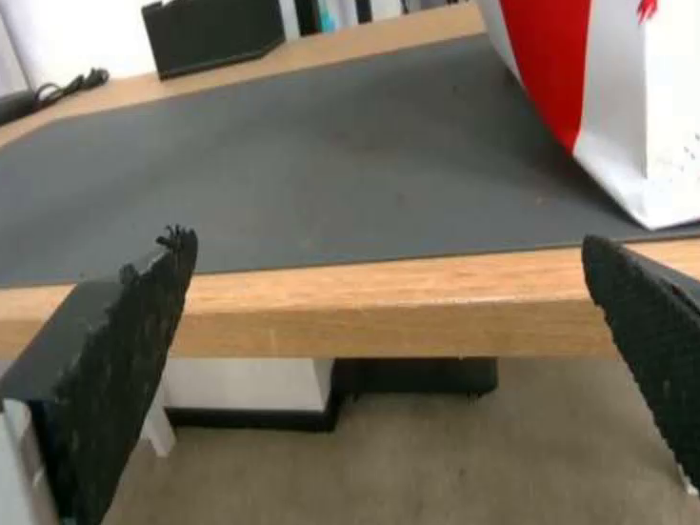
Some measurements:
**Taking 200 centimeters as the threshold, is the spot at [13, 4] beyond it from the camera? (yes/no)**
no

**Is the spot at [401, 151] nearer than 20 centimeters to the camera or not? (yes/no)**
no

**Checking: how far is the spot at [13, 4] from the spot at [495, 219] in cm?**
113.8 centimeters

**In the actual world, the spot at [415, 129] is how far from the spot at [174, 433] in cm?**
122.6 centimeters

